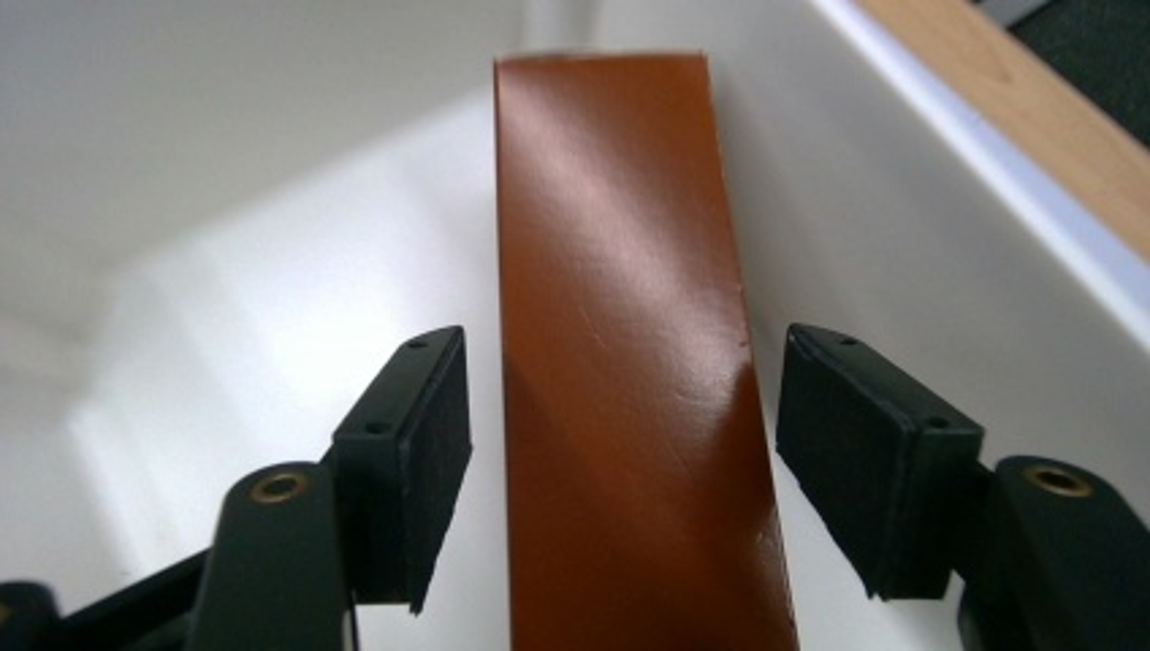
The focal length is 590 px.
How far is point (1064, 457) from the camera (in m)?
0.117
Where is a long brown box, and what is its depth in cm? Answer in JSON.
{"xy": [649, 570], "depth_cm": 8.5}
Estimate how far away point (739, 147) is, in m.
0.150
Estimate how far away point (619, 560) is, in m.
0.085
